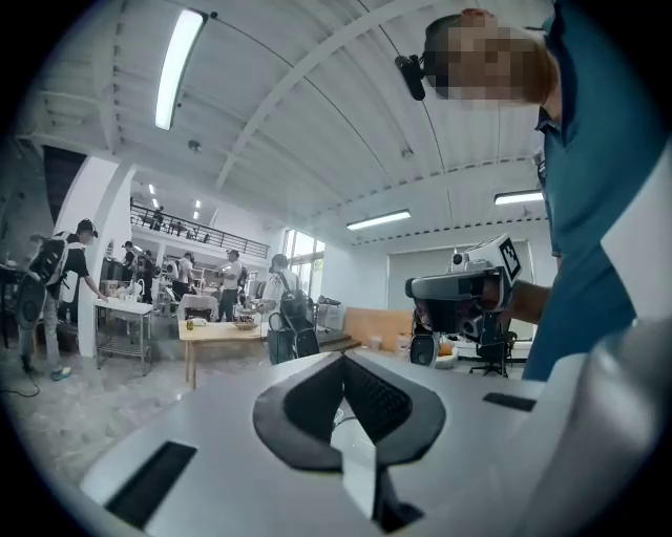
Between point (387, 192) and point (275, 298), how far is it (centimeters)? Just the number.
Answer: 219.4
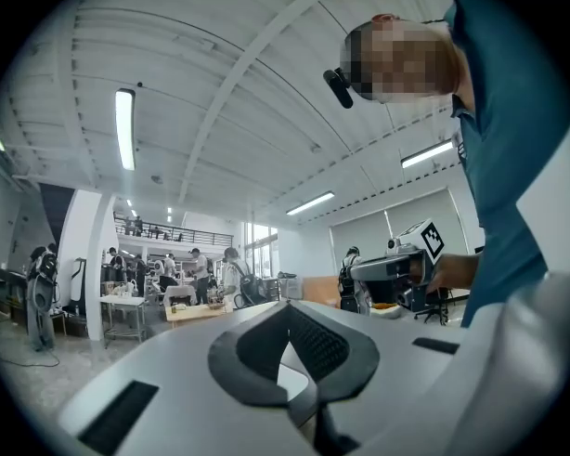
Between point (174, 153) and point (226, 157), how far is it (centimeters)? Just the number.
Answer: 78.2
